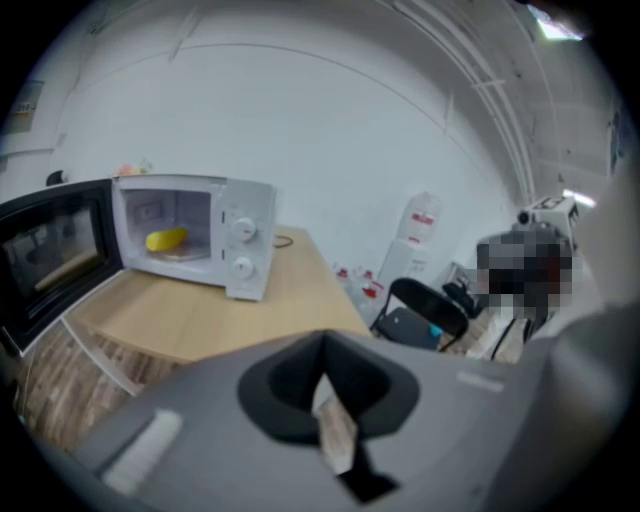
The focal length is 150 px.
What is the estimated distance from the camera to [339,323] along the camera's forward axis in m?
0.326

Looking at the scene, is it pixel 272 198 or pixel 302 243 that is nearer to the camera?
pixel 272 198

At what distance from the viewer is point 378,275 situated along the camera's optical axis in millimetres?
1495

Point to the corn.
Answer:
(167, 239)

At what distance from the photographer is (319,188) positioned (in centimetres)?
102.9

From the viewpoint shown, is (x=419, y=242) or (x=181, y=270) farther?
(x=419, y=242)

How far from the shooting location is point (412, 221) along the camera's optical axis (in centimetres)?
123.8

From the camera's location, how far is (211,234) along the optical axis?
0.265 meters

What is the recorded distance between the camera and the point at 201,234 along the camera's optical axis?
0.460m

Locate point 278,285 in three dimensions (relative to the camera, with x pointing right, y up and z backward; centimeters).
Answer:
(-11.8, -8.3, -40.5)

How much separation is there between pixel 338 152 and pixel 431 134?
106.5cm

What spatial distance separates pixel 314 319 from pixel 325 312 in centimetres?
3.9

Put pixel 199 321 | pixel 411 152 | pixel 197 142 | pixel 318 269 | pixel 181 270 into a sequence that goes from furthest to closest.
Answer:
pixel 411 152 > pixel 197 142 > pixel 318 269 > pixel 181 270 > pixel 199 321

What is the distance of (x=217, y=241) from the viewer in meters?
0.272

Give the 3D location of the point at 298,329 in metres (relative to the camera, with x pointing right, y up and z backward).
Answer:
(-0.045, -0.148, -0.283)

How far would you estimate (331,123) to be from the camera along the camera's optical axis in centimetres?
86.3

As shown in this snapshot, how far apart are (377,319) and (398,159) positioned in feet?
4.230

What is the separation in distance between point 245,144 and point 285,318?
1069mm
